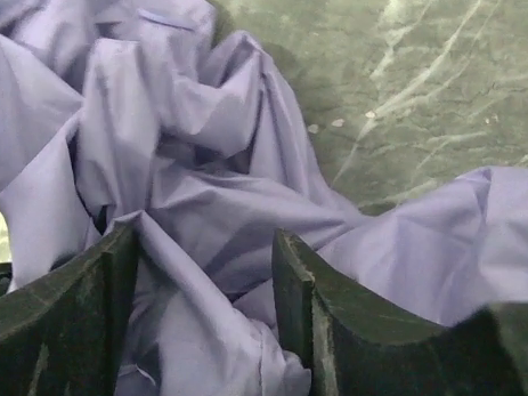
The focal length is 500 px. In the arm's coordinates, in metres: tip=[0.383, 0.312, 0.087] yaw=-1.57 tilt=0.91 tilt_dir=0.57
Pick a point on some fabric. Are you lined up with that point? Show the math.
Fabric: pixel (111, 122)
Going straight down, the gripper lands at: (203, 240)
Gap right in the picture ≈ -0.019 m
Gap up in the picture ≈ 0.035 m
Picture right, in the arm's axes = (cos(yaw), sin(yaw)) = (cos(-1.57), sin(-1.57)) = (0.001, -1.000)
Picture up, in the arm's axes = (-sin(yaw), cos(yaw)) = (1.000, 0.001)
Move = gap right × picture right + gap up × picture up = -0.019 × (0.001, -1.000) + 0.035 × (1.000, 0.001) = (0.035, 0.019) m
Target = tip + move = (0.383, 0.312) + (0.035, 0.019) = (0.418, 0.331) m
Length of the move = √(0.035² + 0.019²) = 0.040 m
Lined up (within 0.02 m)? 0.040 ≥ 0.02, so no
